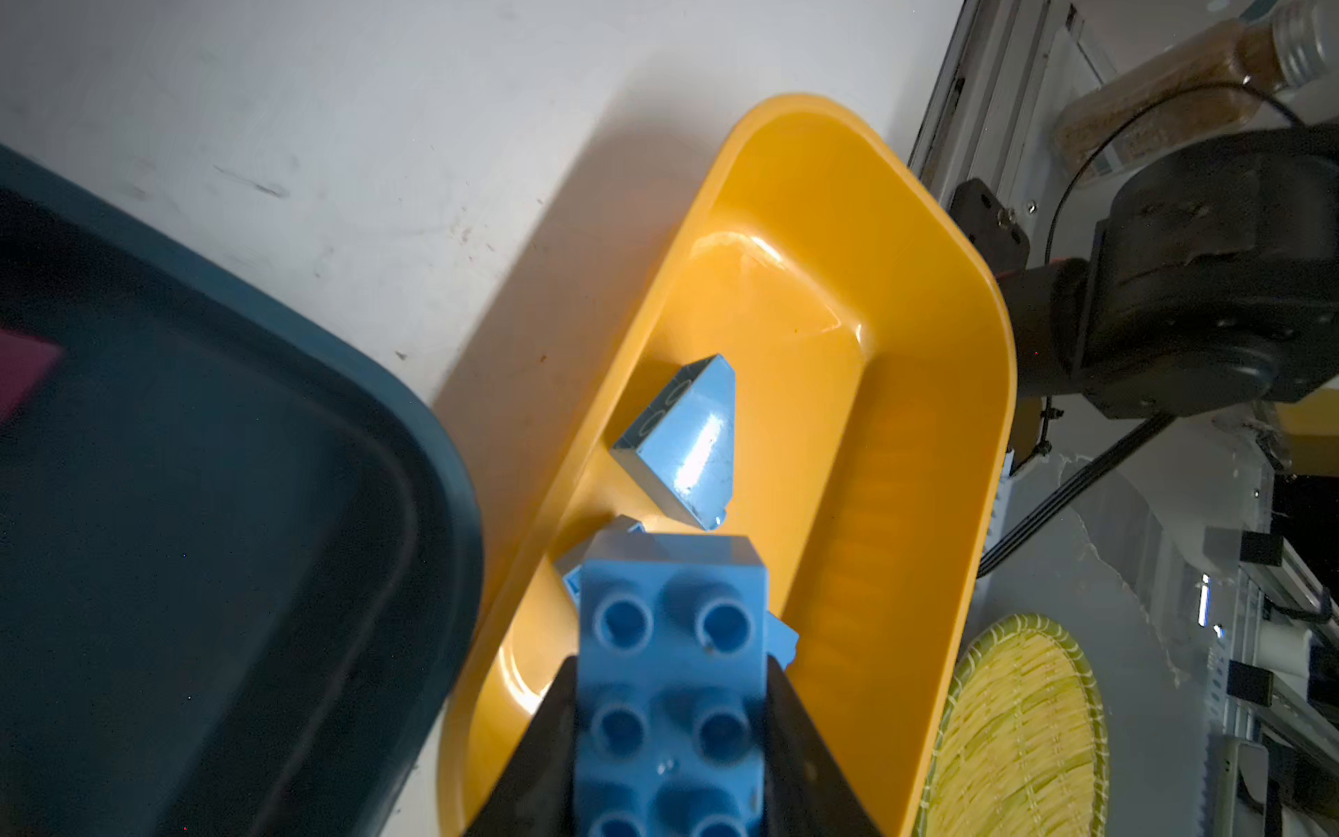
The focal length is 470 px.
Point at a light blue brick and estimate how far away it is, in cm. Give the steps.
Pixel: (674, 623)
Edges: (577, 682), (767, 686)
Apparent span = √((767 − 577)² + (686 − 682)²) = 190 px
Actual span ≈ 3.1 cm
Distance = focal length × actual span / apparent span = 470 × 3.1 / 190 = 7.7 cm
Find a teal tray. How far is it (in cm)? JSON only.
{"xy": [216, 506], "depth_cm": 13.3}
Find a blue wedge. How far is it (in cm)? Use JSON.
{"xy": [688, 442], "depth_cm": 16.4}
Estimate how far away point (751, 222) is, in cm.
21.3
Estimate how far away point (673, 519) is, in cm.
19.1
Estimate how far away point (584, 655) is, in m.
0.077
